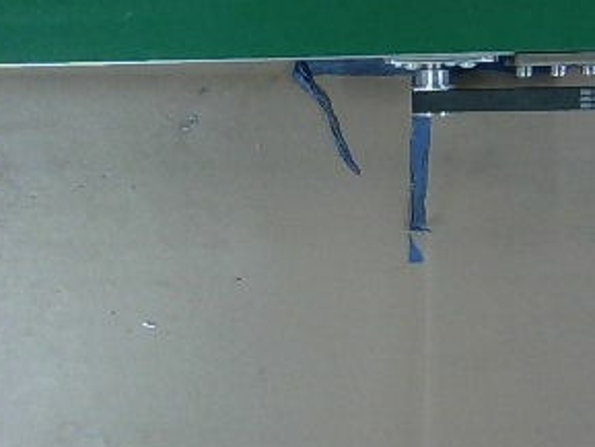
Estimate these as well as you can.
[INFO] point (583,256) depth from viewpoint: 19.4 inches.
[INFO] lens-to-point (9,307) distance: 20.0 inches.
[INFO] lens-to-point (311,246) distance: 19.6 inches.
